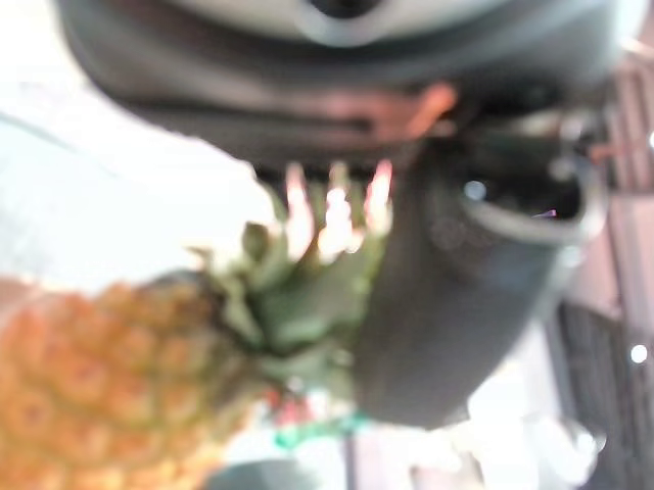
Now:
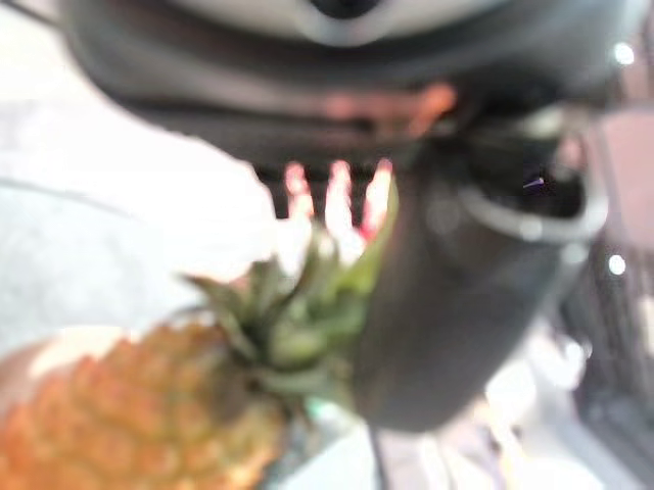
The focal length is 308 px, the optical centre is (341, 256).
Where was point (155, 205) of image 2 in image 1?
[175, 208]
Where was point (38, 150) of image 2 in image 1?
[74, 135]
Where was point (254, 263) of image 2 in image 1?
moved
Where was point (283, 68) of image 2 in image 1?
on the gripper
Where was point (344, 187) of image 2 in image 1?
hidden
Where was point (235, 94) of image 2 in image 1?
on the gripper
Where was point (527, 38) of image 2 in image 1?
on the gripper
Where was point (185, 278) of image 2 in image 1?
moved
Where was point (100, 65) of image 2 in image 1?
on the gripper
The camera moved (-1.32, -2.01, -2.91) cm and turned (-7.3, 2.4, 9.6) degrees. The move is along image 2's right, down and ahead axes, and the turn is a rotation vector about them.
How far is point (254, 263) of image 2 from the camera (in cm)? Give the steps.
Match in image 1: it moved, so can't triangulate
Depth ≈ 14.3 cm
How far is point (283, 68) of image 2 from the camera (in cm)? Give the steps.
Match in image 1: it moves with the camera, so can't triangulate
Depth ≈ 4.8 cm
